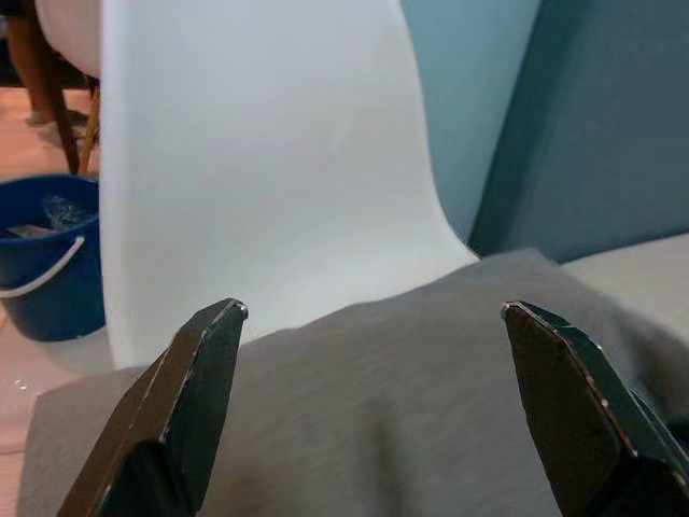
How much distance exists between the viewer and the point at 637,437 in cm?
6.6

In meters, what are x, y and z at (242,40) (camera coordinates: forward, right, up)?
(0.340, -0.082, 0.167)

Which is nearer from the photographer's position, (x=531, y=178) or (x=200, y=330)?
(x=200, y=330)

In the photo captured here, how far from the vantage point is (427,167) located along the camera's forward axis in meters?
0.50

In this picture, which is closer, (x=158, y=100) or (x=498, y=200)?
(x=158, y=100)

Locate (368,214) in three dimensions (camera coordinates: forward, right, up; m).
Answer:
(0.471, 0.021, 0.044)

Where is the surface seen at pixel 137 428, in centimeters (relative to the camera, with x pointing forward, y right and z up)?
(6.8, -3.3, -2.7)

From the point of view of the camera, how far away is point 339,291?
0.45m

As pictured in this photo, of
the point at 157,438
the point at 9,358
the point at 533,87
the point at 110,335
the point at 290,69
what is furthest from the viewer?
the point at 9,358

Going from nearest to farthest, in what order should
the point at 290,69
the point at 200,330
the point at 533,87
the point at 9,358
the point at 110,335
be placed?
the point at 200,330, the point at 110,335, the point at 290,69, the point at 533,87, the point at 9,358

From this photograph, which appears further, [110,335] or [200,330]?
[110,335]

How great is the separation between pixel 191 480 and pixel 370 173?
1.338 feet

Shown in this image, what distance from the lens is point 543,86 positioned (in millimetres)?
523

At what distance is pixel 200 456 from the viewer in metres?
0.08

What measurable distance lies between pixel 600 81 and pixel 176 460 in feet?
1.87

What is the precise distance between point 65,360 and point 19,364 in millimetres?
75

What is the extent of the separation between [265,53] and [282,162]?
0.09 metres

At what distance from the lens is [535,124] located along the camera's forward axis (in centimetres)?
53.9

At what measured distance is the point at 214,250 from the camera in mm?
357

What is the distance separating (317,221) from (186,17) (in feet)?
0.66

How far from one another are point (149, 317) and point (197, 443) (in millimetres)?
261

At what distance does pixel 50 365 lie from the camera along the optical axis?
32.41 inches

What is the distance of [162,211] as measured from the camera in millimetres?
313
